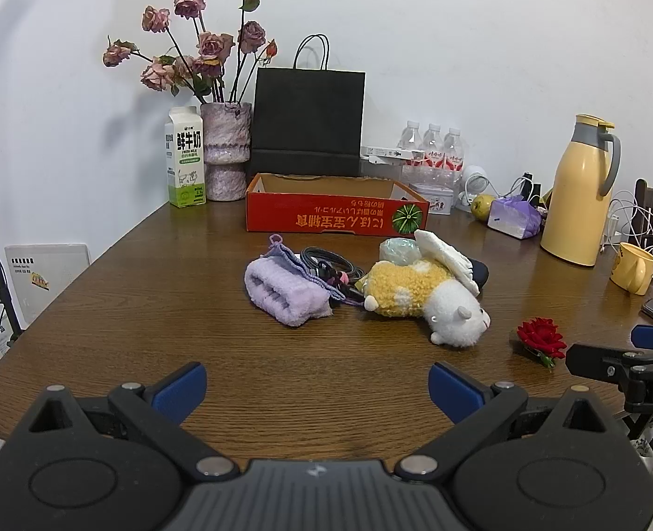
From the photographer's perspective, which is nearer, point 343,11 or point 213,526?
point 213,526

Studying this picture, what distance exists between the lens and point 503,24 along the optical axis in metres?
0.755

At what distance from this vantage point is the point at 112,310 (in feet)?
1.111

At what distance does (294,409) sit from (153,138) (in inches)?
33.88

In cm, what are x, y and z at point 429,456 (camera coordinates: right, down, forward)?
(2.1, 3.9, 6.1)

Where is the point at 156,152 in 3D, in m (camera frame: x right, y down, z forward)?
(-0.463, -0.312, 0.837)

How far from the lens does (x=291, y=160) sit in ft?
2.565

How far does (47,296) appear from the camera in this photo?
37.24 inches

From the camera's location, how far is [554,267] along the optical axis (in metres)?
0.570

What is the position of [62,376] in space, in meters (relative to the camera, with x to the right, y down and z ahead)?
(-0.235, 0.096, 0.232)

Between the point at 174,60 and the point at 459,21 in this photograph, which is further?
the point at 459,21

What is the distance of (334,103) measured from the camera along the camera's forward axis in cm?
73.6

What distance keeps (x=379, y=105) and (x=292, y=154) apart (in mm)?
284

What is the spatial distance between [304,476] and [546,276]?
0.606 m

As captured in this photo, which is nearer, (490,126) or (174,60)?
(174,60)

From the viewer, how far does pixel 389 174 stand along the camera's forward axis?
0.824 meters

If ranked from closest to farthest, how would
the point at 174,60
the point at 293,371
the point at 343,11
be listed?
the point at 293,371 < the point at 174,60 < the point at 343,11

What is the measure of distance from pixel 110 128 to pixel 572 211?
45.74 inches

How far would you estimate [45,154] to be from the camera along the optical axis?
77.8cm

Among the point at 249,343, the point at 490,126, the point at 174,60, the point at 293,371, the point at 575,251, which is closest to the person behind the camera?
the point at 293,371

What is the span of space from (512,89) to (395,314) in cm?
90.3

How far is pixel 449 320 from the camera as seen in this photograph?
0.313 meters

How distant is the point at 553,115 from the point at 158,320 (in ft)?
3.917
